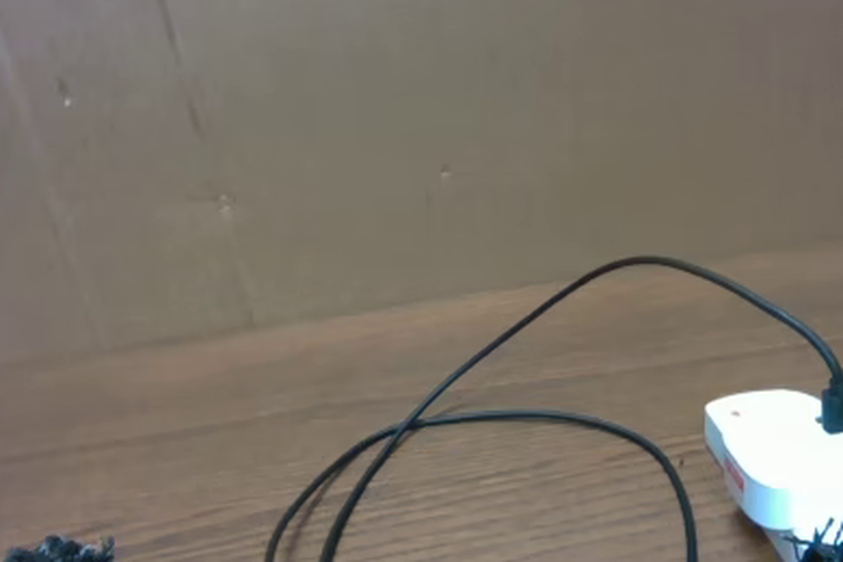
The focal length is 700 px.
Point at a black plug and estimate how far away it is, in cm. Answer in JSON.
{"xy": [841, 392], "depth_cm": 30.0}
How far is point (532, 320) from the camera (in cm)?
58.9
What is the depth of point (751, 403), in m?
0.352
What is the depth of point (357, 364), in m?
0.578
